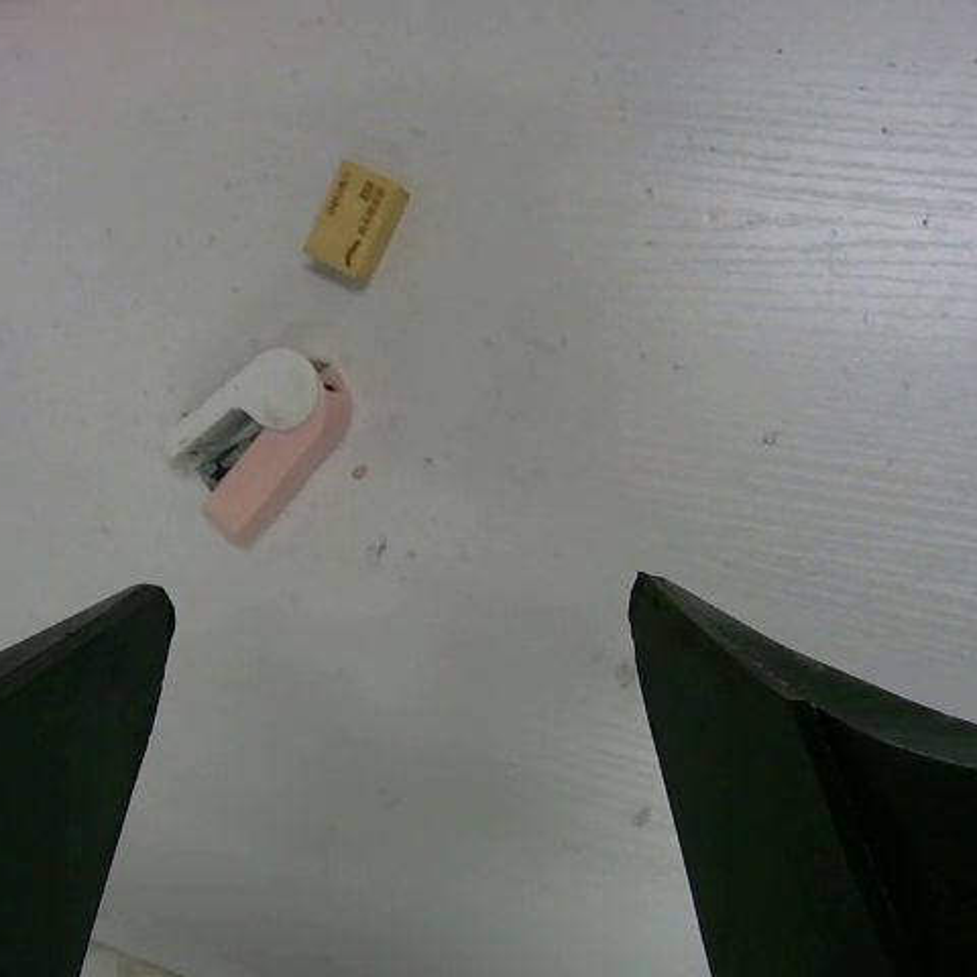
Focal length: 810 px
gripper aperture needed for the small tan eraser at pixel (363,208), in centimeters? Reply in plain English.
The small tan eraser at pixel (363,208) has a width of 2.4cm.

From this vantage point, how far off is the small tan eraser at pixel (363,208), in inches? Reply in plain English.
The range from the camera to the small tan eraser at pixel (363,208) is 10.0in.

